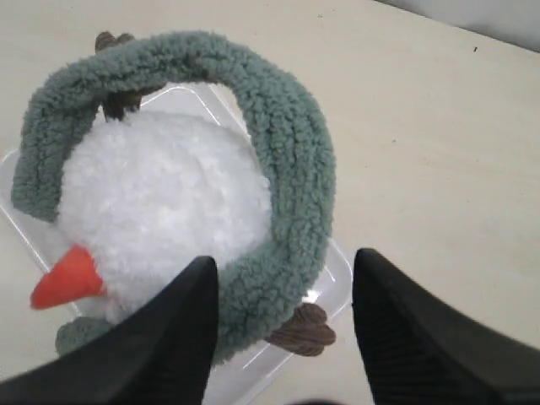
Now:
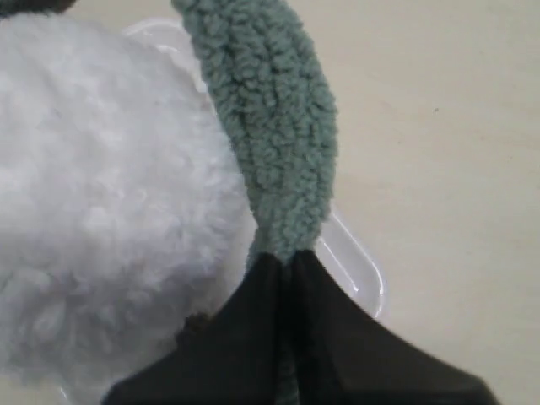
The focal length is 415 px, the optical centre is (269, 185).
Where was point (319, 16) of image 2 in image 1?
[299, 65]
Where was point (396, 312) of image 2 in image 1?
hidden
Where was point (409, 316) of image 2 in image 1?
hidden
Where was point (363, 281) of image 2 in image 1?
[339, 274]
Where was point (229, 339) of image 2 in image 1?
on the gripper
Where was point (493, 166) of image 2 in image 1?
[431, 185]
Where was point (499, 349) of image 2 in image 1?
hidden
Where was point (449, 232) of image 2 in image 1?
[399, 236]
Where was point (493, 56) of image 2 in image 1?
[432, 100]
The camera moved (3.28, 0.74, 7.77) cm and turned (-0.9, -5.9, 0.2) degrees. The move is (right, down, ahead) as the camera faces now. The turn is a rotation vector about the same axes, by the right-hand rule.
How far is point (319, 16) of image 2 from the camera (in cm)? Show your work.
Match in image 1: (299, 65)
Lens distortion: small
Without the rotation = (299, 65) rotated by (0.9, 5.9, -0.2) degrees = (342, 56)
Shift in y = 56 - 16 = 40 px
Pixels from centre = 56 - 185 = -129 px
Depth = (focal length · move down - pixels from centre · move ahead) / shift = (415 · 0.74 - (-129) · 7.77) / 40 = (307.1 - (-1002.33)) / 40 = 1309.43 / 40 = 32.7 cm
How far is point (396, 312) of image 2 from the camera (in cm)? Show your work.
Match in image 1: hidden, so can't triangulate
Depth ≈ 27.6 cm
